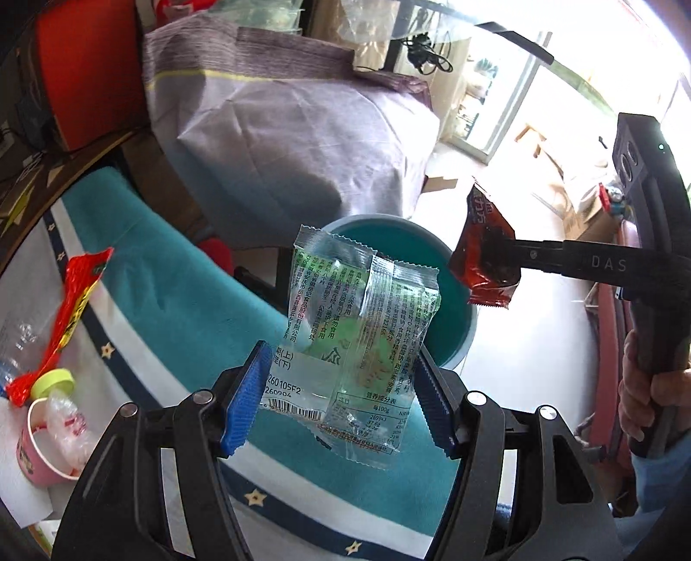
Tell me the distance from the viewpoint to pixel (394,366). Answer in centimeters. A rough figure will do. 10
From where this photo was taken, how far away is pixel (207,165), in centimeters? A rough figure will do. 37
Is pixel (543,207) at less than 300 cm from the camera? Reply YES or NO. YES
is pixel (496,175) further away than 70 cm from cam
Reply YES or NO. YES
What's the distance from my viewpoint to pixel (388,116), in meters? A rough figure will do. 0.43
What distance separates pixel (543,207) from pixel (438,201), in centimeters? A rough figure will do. 93
